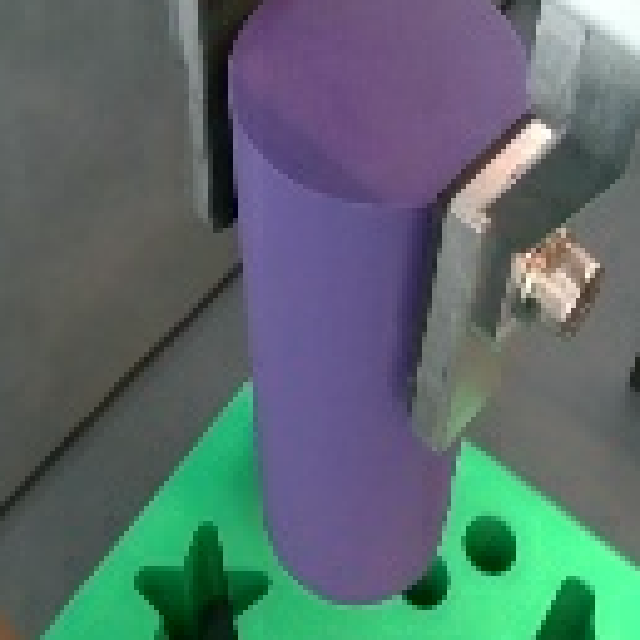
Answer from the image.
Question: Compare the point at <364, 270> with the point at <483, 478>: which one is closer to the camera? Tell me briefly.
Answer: The point at <364, 270>, I think.

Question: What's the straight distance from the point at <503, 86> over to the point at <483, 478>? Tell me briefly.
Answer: Around 219 mm, point to point.

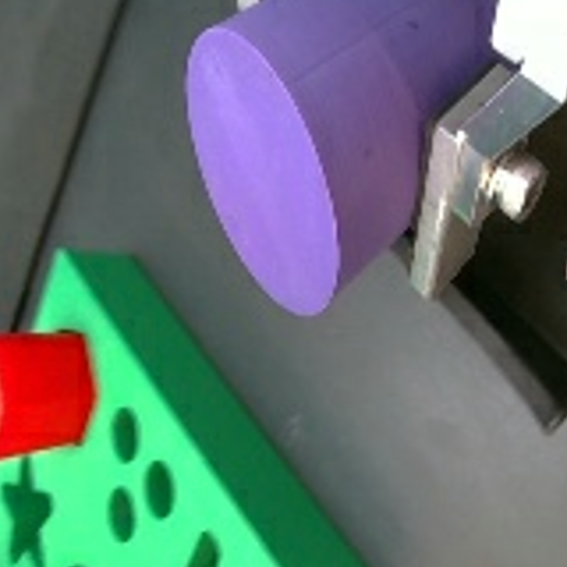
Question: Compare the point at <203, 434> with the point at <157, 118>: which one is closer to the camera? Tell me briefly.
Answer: The point at <203, 434>, I think.

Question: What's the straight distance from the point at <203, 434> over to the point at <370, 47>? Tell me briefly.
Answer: Around 192 mm, point to point.

